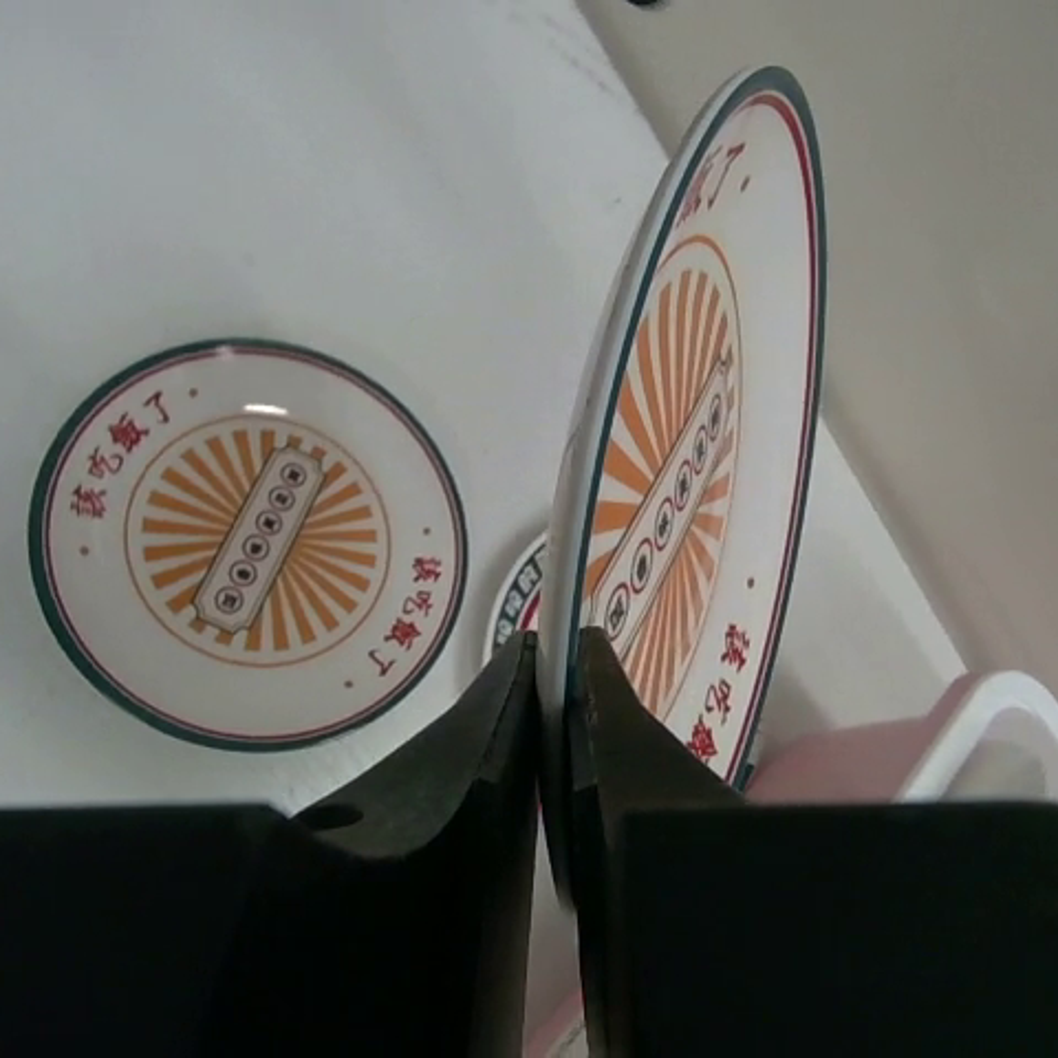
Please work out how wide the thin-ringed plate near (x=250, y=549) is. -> 7.0 in
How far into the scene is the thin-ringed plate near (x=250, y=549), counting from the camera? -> 14.7 in
